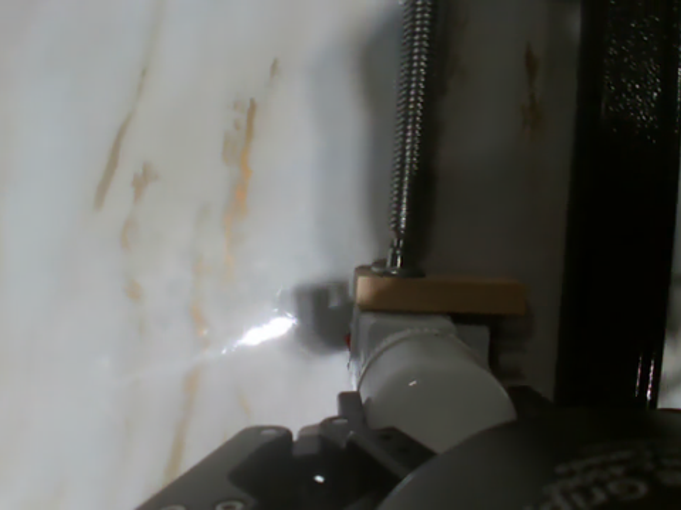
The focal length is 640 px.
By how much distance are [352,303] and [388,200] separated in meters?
0.053

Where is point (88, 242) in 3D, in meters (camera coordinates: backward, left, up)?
(-0.306, 0.121, 0.006)

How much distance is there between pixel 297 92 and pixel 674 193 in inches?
7.11

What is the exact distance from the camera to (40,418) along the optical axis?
1.014 ft

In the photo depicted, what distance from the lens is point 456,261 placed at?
0.311m

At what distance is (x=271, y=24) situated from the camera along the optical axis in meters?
0.304

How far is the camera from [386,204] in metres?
0.309

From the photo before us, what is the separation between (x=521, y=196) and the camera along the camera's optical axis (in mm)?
311

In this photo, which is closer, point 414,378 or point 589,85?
point 414,378

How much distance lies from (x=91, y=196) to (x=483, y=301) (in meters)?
0.189

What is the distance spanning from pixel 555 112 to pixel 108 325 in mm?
237

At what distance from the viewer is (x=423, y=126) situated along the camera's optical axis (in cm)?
30.0

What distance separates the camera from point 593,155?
299 millimetres

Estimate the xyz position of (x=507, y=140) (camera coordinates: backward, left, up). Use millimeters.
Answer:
(-309, -80, 55)

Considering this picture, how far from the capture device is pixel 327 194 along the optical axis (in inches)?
12.12

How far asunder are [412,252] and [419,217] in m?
0.017

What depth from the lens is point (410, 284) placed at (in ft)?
0.926

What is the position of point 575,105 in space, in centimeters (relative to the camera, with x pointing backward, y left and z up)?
(-30.9, -11.1, 7.1)

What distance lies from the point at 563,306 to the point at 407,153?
0.106 meters

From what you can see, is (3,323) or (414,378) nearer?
(414,378)
